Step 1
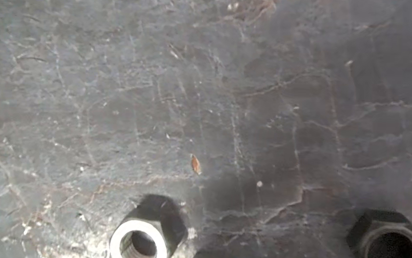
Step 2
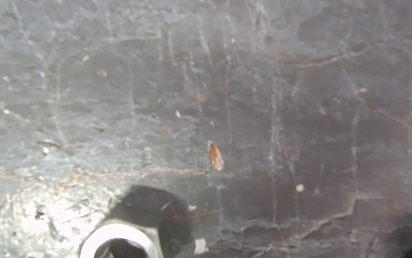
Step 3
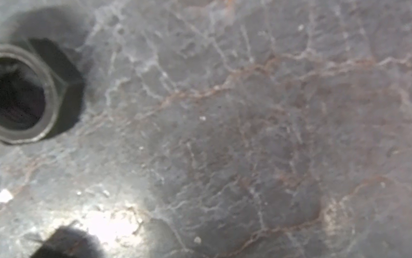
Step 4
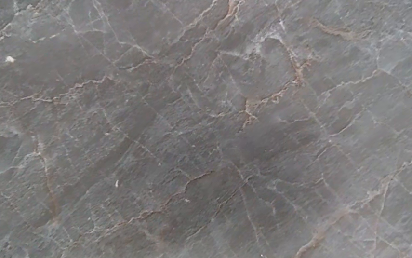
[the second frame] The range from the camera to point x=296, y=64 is 8.1 centimeters.
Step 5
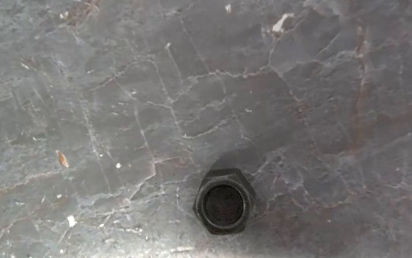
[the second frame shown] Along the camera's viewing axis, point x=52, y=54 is 8.6 centimeters out.
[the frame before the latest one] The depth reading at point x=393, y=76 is 15.8 centimeters.
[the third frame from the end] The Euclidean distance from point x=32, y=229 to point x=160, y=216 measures 3.7 centimeters.
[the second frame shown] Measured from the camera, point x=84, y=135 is 8.9 centimeters away.
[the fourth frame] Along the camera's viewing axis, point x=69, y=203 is 16.6 centimeters out.
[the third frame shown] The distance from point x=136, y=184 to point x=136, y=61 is 3.0 centimeters.
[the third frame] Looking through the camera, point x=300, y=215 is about 8.5 centimeters away.
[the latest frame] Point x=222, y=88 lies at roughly 12.3 centimeters from the camera.
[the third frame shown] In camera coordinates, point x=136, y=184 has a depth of 8.7 centimeters.
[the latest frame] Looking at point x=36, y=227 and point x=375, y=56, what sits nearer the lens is point x=375, y=56.
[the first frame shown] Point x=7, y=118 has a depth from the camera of 13.4 centimeters.
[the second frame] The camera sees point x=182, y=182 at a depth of 8.9 centimeters.
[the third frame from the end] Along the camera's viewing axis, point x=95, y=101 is 8.3 centimeters out.
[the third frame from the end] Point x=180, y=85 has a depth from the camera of 8.0 centimeters.
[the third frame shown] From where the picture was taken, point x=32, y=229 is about 9.3 centimeters away.
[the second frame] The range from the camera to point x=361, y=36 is 7.8 centimeters.
